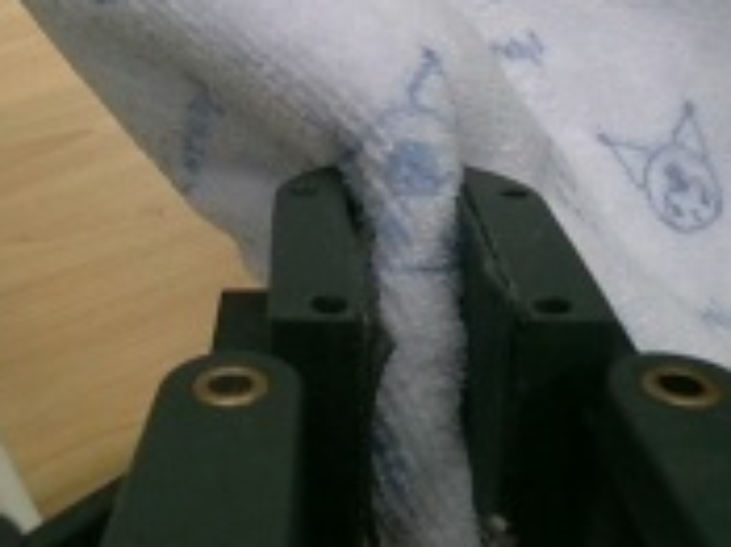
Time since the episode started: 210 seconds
Which one is less deep in the scene, the spot at pixel 511,402 or the towel at 507,6?
The spot at pixel 511,402.
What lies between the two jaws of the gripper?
A fold of pale fabric
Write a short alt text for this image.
A black robotic gripper pinches a white cloth with blue printed drawings above a wooden surface.
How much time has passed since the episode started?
210 seconds
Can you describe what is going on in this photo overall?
A dark two-jaw gripper has a fold of soft, pale fabric between its jaws. The fabric is printed with blue line drawings, and a light wood-grain surface shows on the left. The picture is somewhat blurry.
